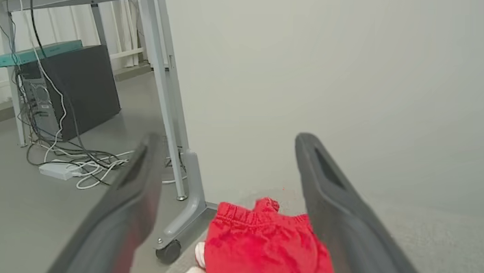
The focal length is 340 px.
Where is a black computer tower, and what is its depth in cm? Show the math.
Location: (79, 68)
Edge pixels: (61, 53), (78, 133)
Size in pixels = √((78 − 61)² + (133 − 53)²) = 82 px
Physical size ≈ 42.1 cm
Depth = focal length × physical size / size in pixels = 340 × 42.1 / 82 = 174.6 cm
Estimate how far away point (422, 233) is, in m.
0.352
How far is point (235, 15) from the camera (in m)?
0.725
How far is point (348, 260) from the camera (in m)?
0.068
